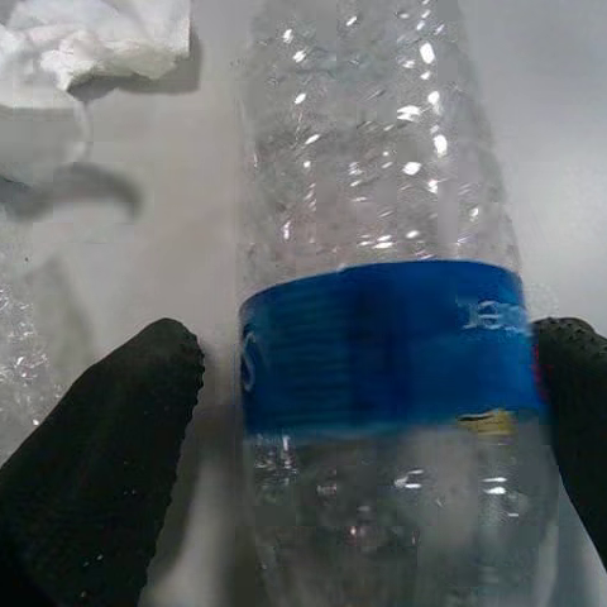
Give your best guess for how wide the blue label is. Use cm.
~2.4 centimetres.

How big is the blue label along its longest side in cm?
~4.5 centimetres.

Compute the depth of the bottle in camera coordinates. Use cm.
~7.7 centimetres.

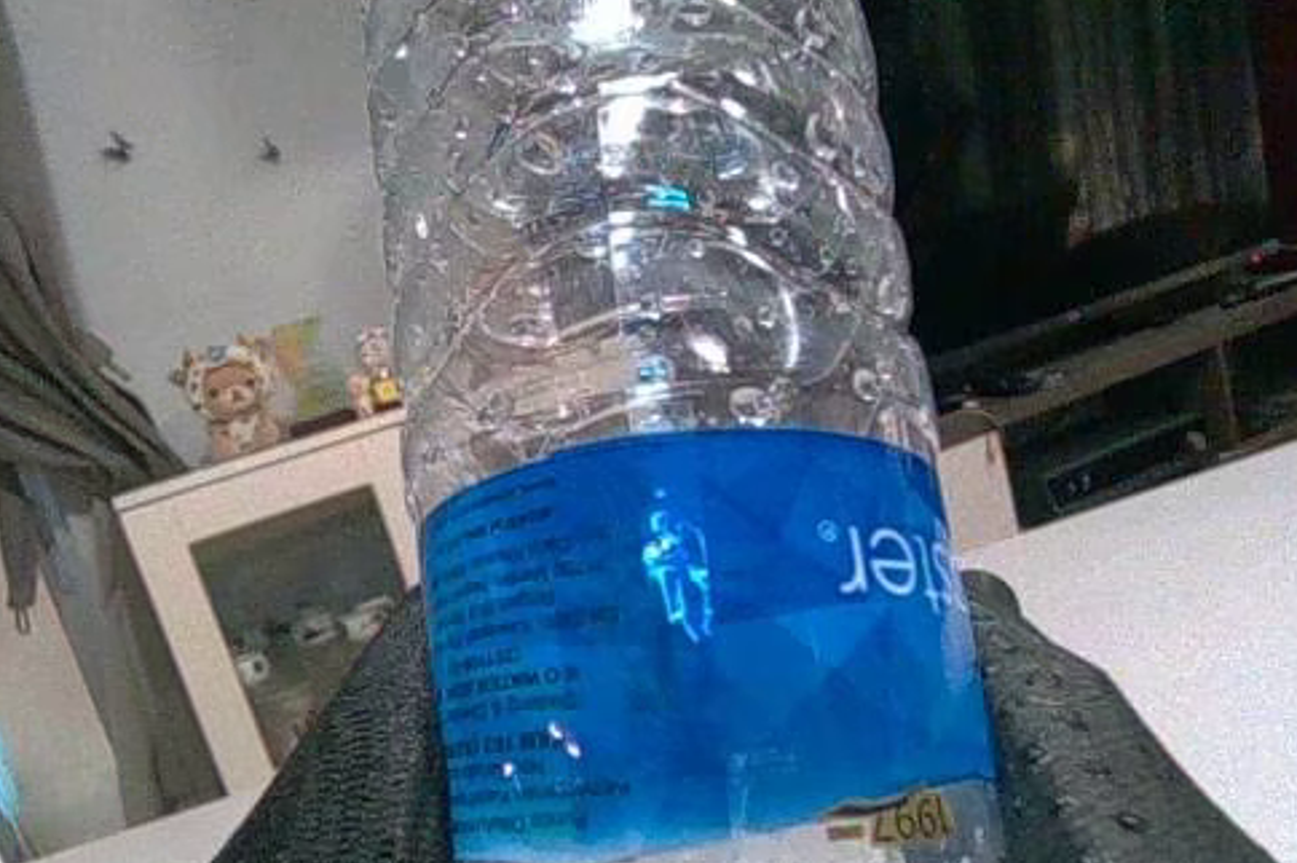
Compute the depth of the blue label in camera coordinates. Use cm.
~6.8 centimetres.

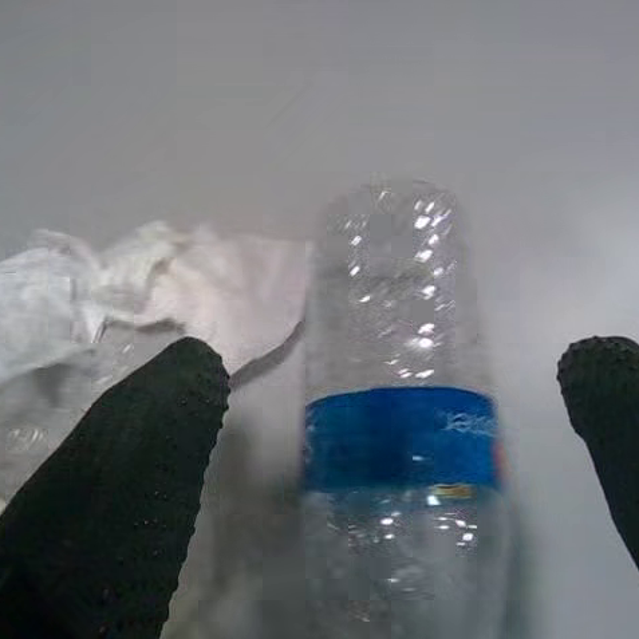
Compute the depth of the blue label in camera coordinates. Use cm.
~14.1 centimetres.

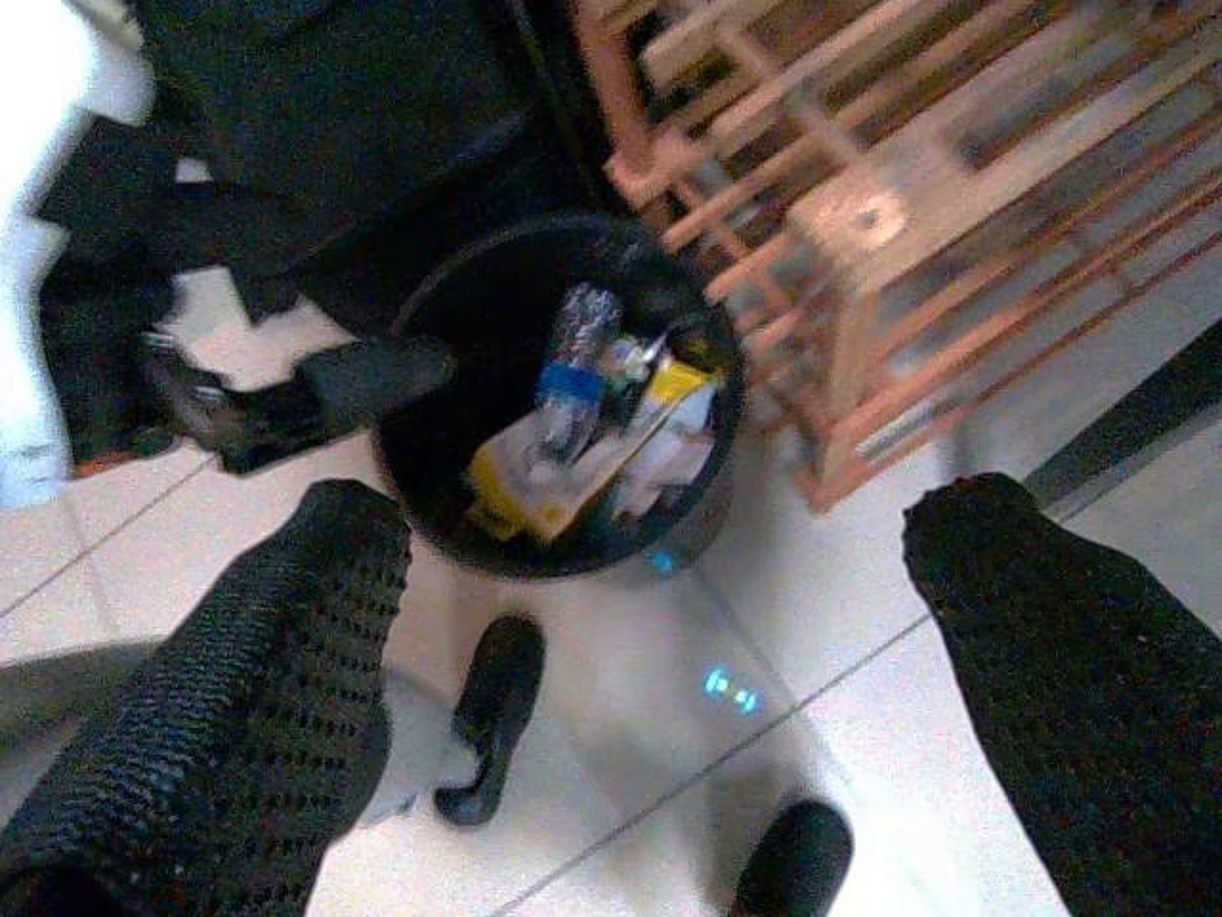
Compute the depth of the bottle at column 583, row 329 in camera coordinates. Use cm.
~57.1 centimetres.

